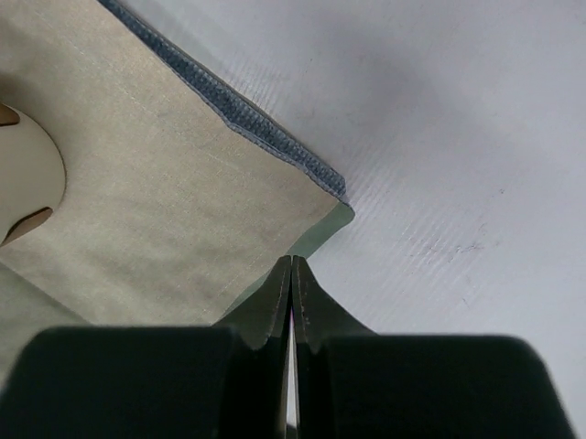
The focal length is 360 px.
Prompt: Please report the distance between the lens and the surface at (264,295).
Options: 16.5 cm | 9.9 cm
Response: 9.9 cm

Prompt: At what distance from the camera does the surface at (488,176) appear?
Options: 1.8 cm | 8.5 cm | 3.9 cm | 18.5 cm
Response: 18.5 cm

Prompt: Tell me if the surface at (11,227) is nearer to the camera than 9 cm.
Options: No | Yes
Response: No

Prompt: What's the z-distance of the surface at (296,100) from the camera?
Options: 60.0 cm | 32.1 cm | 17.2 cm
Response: 17.2 cm

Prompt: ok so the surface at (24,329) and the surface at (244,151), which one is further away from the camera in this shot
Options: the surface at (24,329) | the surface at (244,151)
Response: the surface at (24,329)

